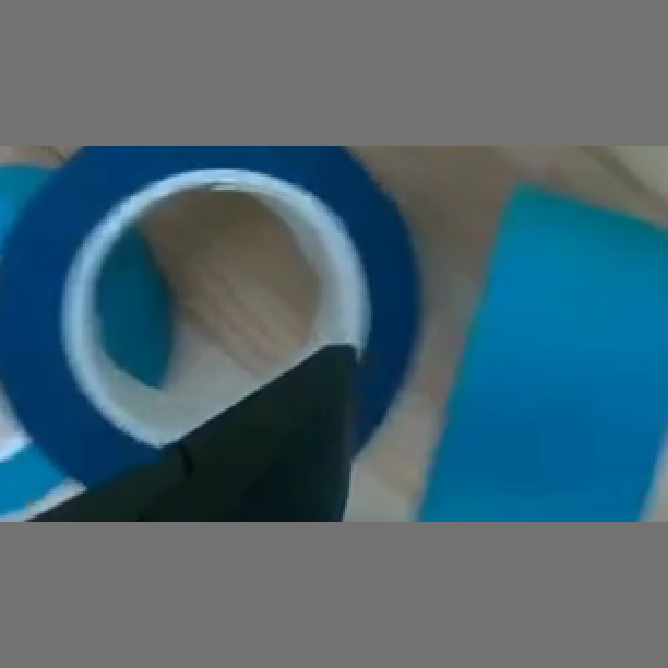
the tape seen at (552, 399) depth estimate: 0.098 m.
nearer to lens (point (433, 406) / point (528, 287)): Point (528, 287).
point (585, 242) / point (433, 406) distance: 0.056 m.
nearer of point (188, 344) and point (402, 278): Point (402, 278).
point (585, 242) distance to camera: 0.107 m.
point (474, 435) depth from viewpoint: 0.101 m.
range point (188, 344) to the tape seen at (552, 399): 0.087 m.
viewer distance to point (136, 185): 0.113 m.
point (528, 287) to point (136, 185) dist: 0.057 m.
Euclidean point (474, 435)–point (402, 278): 0.033 m.
